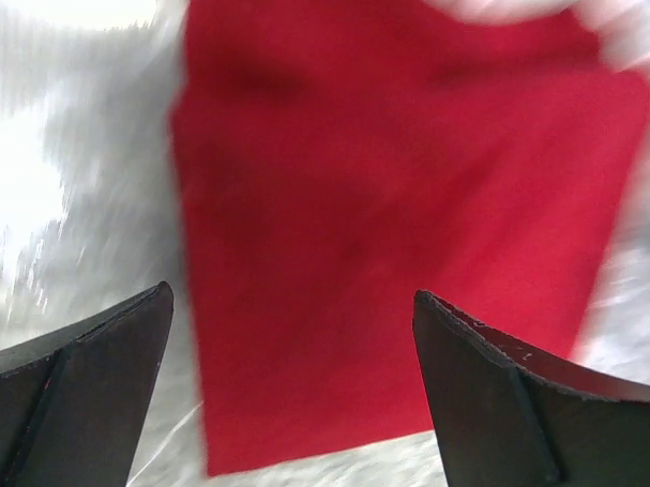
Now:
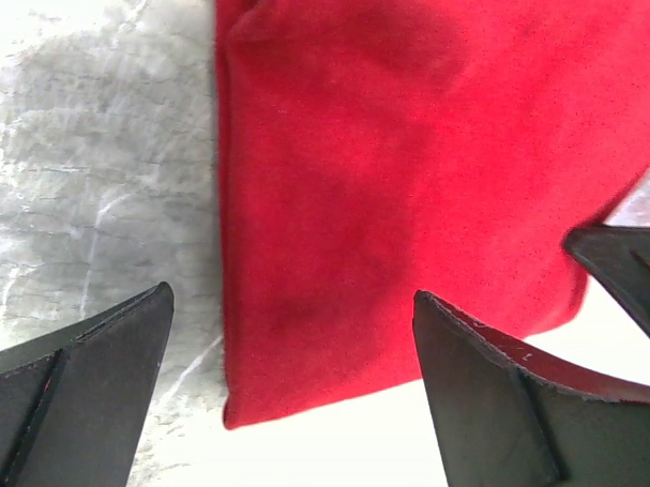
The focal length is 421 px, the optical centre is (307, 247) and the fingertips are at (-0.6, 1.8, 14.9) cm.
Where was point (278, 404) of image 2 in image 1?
[254, 454]
